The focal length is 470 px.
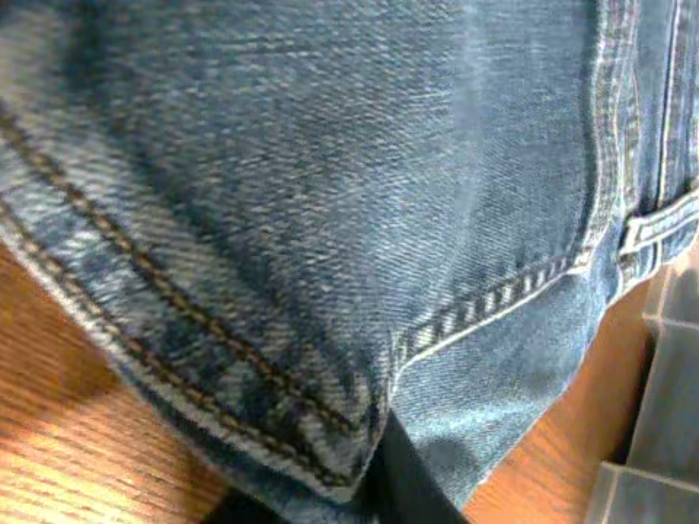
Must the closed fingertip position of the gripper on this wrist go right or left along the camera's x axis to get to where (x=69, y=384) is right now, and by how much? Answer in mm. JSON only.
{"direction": "left", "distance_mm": 50}

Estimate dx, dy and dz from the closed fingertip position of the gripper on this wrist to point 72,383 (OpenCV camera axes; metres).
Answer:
(-0.049, -0.011, -0.007)

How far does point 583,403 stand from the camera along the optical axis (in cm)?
26.3

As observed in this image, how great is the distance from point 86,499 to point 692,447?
320 mm

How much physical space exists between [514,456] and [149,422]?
170mm

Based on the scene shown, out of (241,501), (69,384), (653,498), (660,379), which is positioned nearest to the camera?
(241,501)

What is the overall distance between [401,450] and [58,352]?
0.064 meters

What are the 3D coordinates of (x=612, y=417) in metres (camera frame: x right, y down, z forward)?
(0.166, 0.098, 0.299)

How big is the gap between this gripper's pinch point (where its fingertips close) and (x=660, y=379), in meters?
0.302

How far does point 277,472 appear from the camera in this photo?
0.067 metres

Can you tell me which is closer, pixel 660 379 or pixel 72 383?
pixel 72 383

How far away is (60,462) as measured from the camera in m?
0.087

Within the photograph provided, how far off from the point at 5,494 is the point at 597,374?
0.283 metres

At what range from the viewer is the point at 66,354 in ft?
0.284

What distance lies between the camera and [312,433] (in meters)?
0.089

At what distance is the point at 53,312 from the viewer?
8.5 centimetres

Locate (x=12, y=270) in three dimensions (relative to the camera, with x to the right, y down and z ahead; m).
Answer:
(-0.058, 0.001, 0.080)

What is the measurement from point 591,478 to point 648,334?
0.114 metres

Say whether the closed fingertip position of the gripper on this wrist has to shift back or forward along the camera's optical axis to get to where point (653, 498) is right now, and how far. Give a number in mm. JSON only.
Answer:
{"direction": "forward", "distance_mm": 176}

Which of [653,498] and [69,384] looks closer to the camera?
[69,384]

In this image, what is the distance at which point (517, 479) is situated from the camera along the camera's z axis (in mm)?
216

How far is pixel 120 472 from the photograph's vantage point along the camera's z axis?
9.5cm

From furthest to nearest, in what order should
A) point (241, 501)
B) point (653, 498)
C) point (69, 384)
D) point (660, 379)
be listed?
point (660, 379) → point (653, 498) → point (69, 384) → point (241, 501)

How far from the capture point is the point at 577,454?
0.865ft

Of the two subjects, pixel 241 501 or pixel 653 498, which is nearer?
pixel 241 501

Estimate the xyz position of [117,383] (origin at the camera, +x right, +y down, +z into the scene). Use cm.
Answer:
(-4.7, 2.4, 9.3)

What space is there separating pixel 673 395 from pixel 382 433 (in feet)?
0.993
